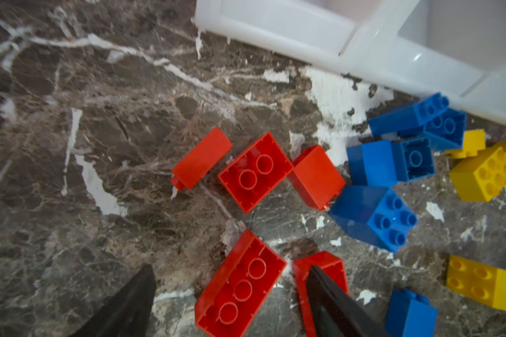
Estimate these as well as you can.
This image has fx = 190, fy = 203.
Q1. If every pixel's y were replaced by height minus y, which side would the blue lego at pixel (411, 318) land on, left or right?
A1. right

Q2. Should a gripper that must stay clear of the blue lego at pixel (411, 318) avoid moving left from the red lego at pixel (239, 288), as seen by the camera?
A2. no

